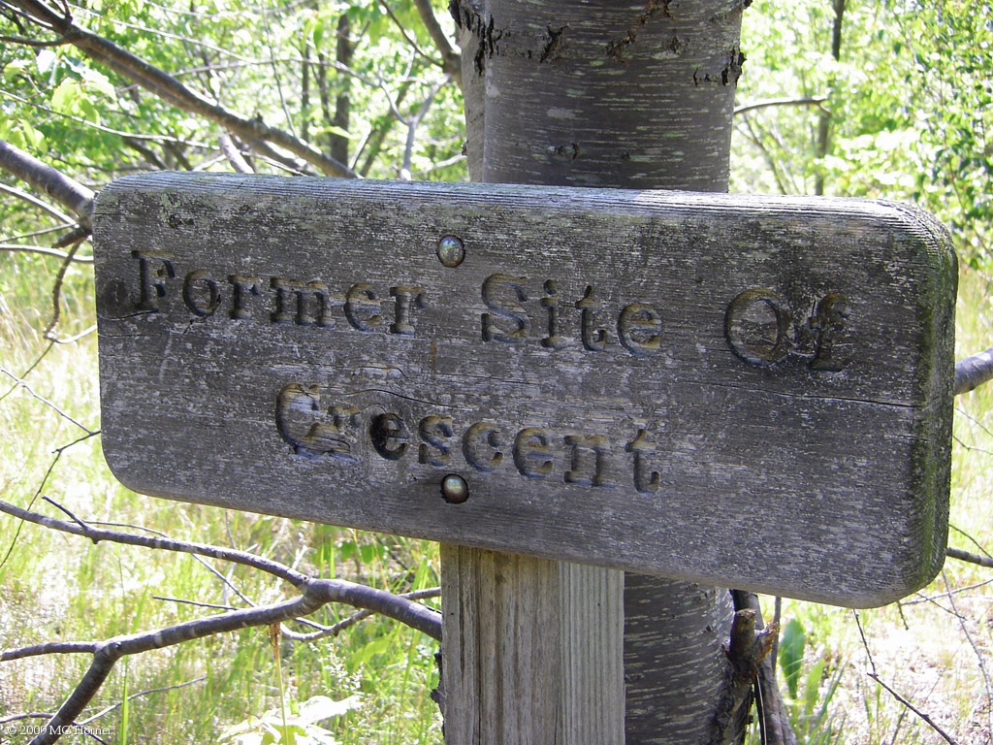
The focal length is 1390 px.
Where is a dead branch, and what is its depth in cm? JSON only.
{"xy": [783, 102], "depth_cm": 144.6}
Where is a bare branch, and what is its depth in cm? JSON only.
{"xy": [415, 124], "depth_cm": 132.6}
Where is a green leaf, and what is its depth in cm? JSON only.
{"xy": [791, 655], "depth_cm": 111.8}
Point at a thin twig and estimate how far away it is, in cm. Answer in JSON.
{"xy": [353, 619], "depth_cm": 98.0}
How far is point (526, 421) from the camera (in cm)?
65.5
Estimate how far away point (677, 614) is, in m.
0.813
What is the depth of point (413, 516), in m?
0.680
